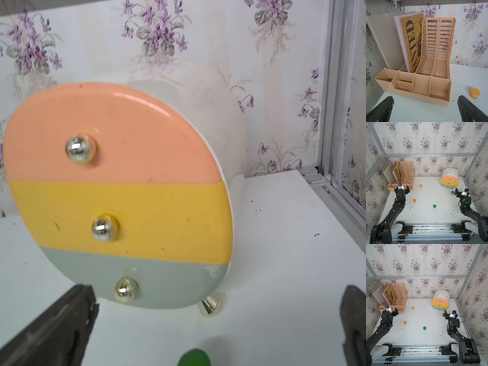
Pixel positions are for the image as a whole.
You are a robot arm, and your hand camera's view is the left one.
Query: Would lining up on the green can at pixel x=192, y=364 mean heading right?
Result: No
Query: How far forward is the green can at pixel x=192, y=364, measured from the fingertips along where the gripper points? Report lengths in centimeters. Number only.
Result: 6.0
